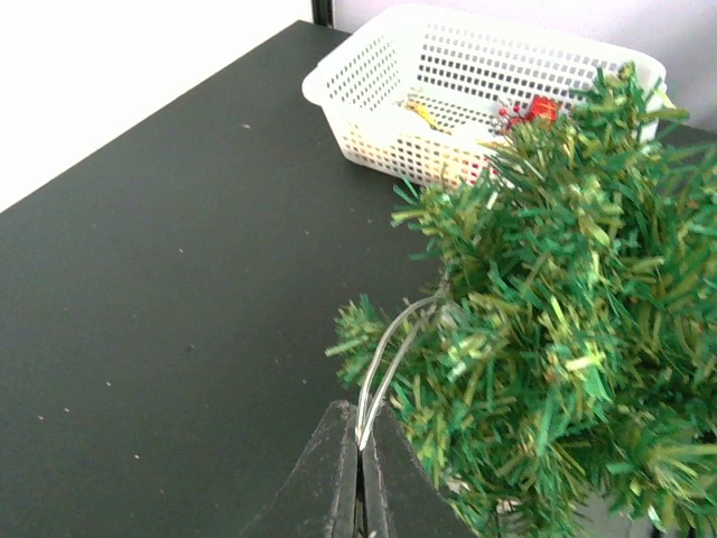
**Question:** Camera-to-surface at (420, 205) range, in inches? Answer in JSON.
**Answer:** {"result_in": 7.2}

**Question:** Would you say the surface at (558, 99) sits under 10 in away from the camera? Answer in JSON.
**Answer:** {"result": false}

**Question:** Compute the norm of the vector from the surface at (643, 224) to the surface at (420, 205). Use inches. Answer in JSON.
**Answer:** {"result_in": 3.1}

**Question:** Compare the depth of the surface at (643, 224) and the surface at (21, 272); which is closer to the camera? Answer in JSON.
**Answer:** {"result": "surface at (643, 224)"}

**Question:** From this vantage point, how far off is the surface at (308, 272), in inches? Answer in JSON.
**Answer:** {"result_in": 17.8}

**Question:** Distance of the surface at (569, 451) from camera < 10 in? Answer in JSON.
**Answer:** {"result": true}

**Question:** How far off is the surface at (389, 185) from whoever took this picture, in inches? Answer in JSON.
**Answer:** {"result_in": 20.8}

